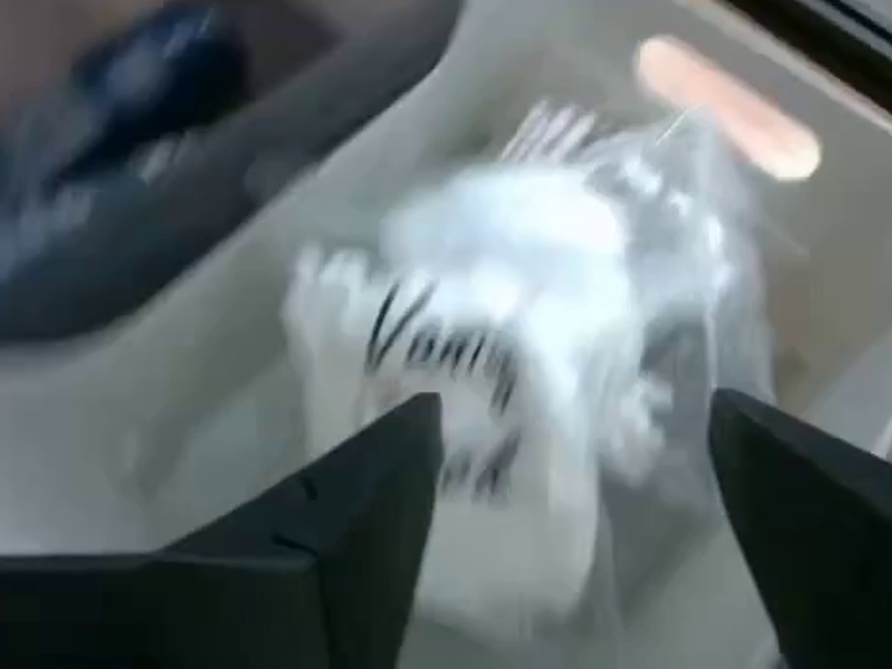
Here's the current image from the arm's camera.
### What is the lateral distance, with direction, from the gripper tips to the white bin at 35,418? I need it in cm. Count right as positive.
-11.0

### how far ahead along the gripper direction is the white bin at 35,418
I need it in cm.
1.3

